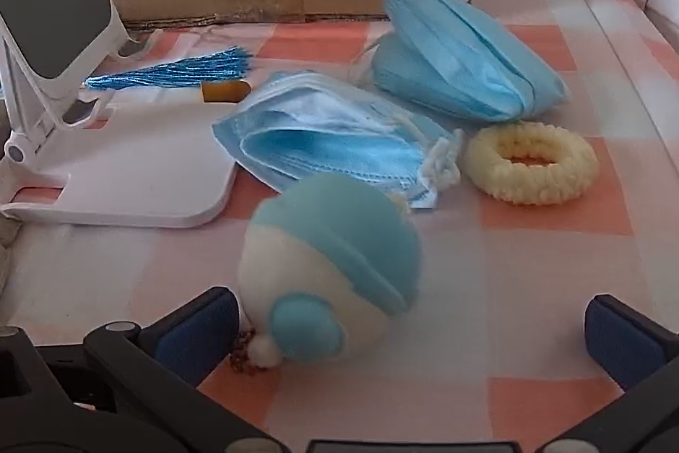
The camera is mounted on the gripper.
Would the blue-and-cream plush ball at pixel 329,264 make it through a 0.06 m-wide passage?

yep

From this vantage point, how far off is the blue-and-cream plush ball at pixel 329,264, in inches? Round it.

5 in

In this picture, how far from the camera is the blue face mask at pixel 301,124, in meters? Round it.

0.18 m

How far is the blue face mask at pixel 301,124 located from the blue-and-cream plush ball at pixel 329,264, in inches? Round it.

3 in

